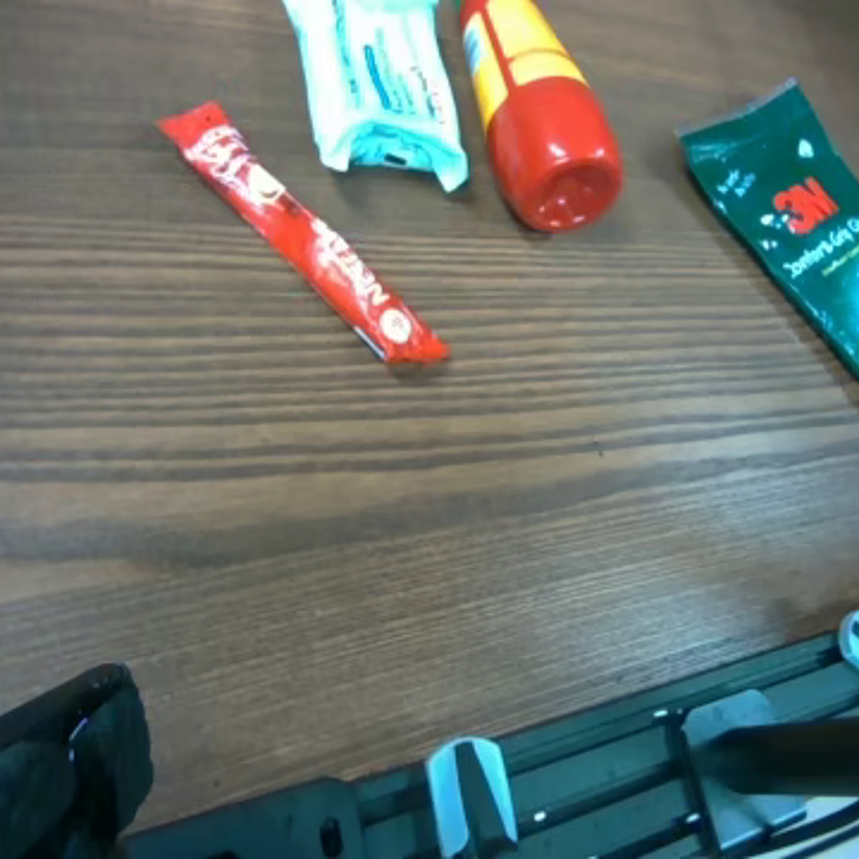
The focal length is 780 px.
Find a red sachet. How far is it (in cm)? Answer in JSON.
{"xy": [371, 309], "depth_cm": 32.8}
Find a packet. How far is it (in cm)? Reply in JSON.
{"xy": [843, 263], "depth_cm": 46.7}
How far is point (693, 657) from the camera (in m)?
0.342
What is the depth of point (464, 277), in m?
0.374
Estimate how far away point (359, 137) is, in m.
0.353
